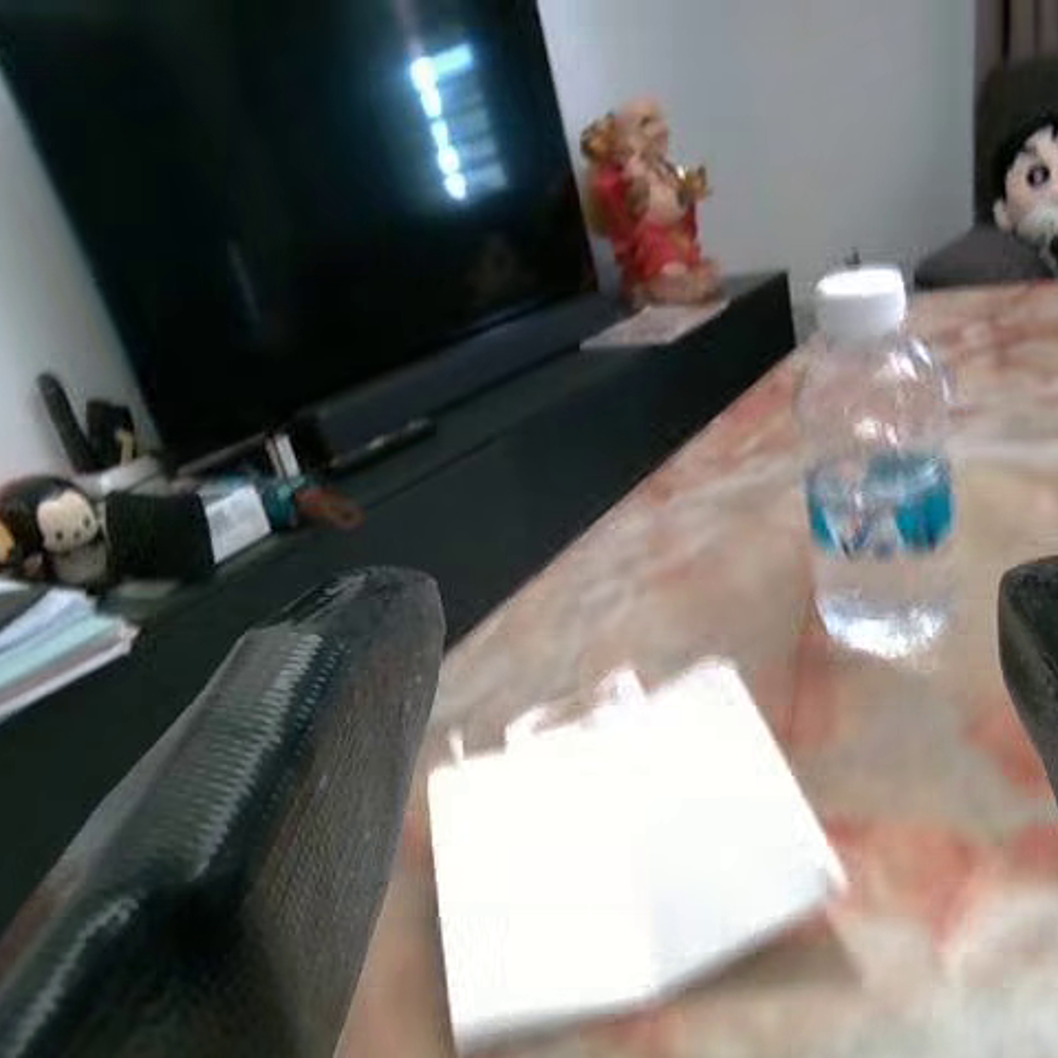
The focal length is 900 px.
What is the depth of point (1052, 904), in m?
0.236
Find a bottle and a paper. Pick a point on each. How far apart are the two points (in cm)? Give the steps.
Bottle: pixel (873, 397), depth ≈ 31.6 cm
Paper: pixel (618, 858), depth ≈ 26.1 cm
Difference in the image plane ≈ 16.7 cm
Depth difference = 31.6 - 26.1 = 5.5 cm
Distance = sqrt(difference in the image plane^2 + depth difference^2) = sqrt(16.7^2 + 5.5^2) = 17.6 cm
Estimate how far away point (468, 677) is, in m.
0.396
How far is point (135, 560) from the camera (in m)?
1.029
